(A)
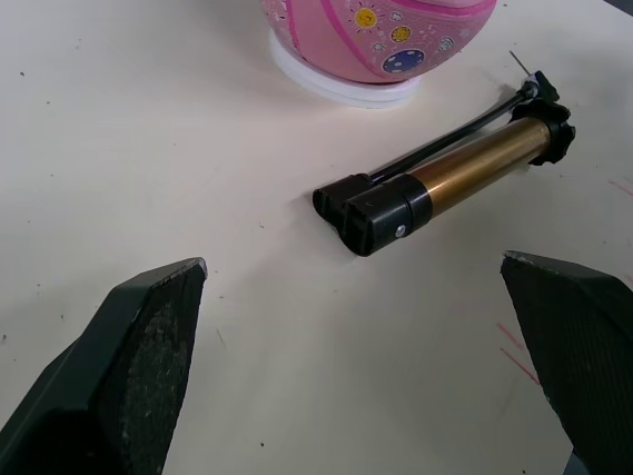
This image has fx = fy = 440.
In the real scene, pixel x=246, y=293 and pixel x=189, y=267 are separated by 3 inches, point to point.
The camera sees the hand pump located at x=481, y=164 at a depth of 9 inches.
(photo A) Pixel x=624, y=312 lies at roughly 3 inches from the camera.
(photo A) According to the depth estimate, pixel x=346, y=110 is 11 inches from the camera.
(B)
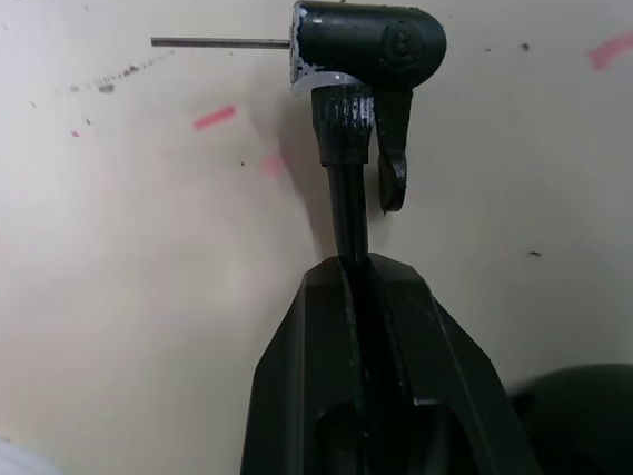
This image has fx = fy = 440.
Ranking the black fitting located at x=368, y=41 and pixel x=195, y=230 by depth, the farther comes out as pixel x=195, y=230.
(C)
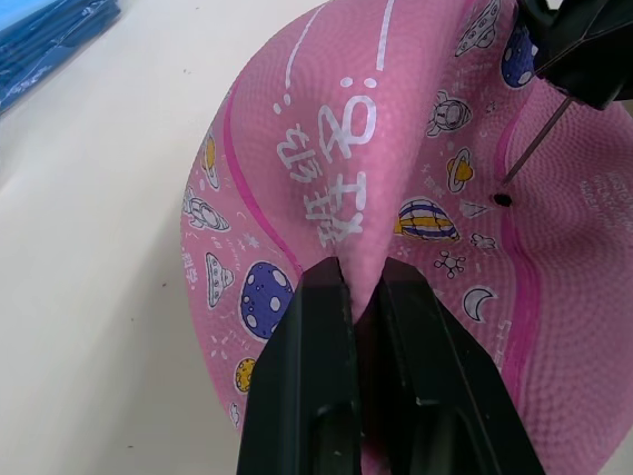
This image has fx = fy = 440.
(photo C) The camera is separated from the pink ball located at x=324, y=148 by 4 inches.
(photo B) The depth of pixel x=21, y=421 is 4 inches.
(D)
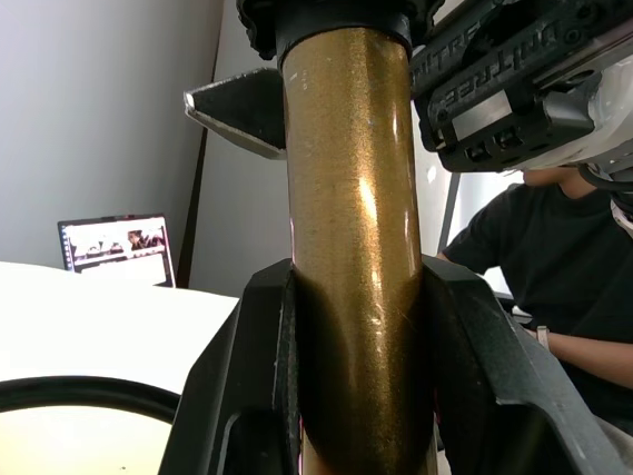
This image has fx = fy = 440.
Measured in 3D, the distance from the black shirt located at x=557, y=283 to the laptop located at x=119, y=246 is 39 inches.
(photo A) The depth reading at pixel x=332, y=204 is 8 inches.
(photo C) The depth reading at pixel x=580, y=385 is 4 inches.
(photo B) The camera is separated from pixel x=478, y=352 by 3 inches.
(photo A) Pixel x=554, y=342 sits 3 inches from the camera.
